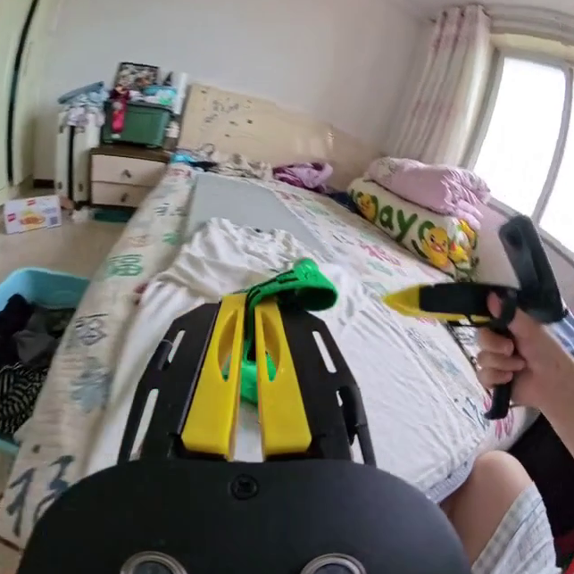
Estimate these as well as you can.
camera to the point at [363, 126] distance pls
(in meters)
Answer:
2.928 m
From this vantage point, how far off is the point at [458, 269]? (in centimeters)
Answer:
189.1 cm
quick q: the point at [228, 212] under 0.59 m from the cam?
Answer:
no
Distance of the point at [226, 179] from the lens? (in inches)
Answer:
70.8 in
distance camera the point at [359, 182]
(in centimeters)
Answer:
249.8 cm
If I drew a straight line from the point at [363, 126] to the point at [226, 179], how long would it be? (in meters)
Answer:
2.318 m
